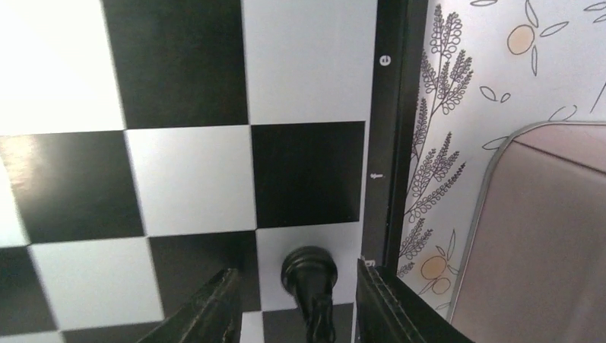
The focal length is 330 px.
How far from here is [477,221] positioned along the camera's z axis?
12.8 centimetres

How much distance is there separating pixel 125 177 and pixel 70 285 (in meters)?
0.040

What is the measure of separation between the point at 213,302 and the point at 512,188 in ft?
0.337

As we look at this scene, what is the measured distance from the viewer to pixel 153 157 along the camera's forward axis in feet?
0.282

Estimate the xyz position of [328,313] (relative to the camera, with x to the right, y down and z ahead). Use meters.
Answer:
(0.007, 0.037, 0.084)

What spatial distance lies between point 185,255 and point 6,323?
0.059 meters

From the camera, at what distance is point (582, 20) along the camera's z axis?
0.106 meters

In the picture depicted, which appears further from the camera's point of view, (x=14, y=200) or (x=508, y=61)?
(x=508, y=61)

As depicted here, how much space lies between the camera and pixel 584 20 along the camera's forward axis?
10.6cm

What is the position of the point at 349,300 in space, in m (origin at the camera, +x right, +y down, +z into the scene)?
(0.016, 0.044, 0.113)

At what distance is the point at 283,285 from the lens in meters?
0.104

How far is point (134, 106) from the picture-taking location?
81 mm

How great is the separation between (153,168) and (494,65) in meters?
0.111

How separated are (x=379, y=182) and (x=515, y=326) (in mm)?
69

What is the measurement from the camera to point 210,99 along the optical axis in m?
0.083

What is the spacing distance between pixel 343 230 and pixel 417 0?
0.067 m

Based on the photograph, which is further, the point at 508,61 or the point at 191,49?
the point at 508,61

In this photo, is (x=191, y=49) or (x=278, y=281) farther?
(x=278, y=281)

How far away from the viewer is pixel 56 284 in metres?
0.095

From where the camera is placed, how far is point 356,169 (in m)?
0.096

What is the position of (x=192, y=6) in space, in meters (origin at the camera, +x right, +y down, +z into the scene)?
(-0.026, -0.038, 0.075)
